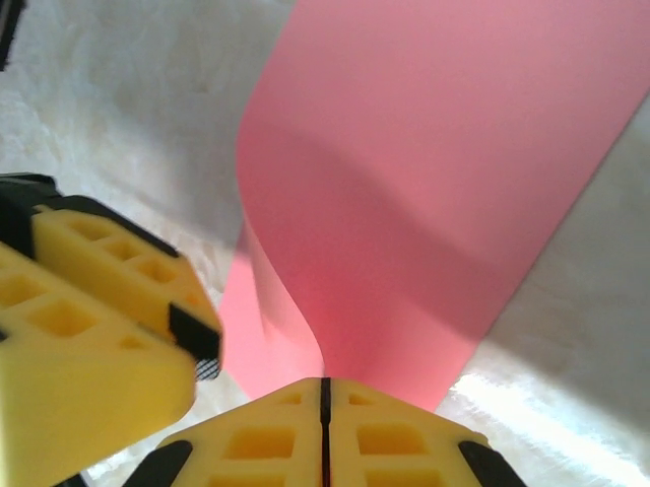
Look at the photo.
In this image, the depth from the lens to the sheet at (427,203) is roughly 0.111m.
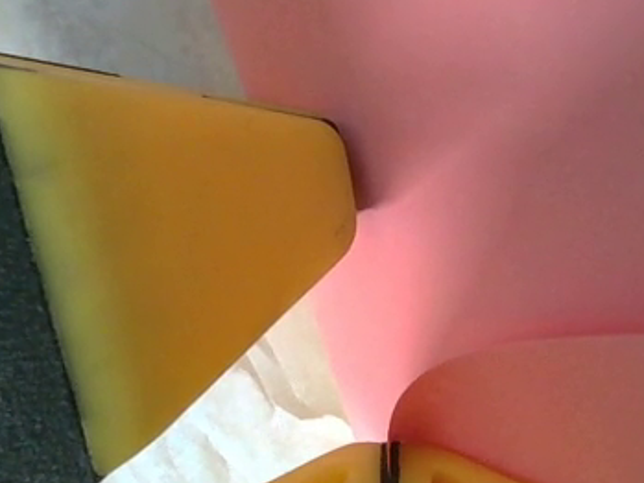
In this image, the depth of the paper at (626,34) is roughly 0.056m.
